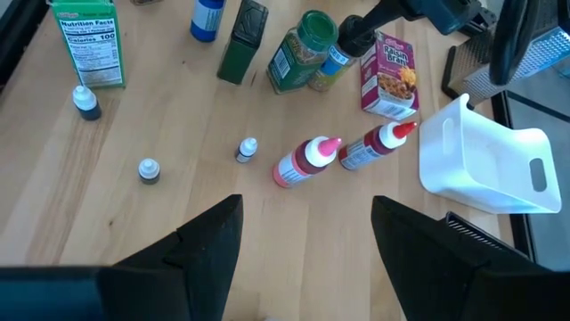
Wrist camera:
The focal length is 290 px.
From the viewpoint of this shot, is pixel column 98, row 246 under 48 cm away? yes
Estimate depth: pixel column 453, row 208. Maybe 45.1 cm.
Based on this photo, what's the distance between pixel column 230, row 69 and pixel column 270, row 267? Just about 23.3 cm.
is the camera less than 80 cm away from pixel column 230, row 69 yes
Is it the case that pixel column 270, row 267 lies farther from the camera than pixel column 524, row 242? no
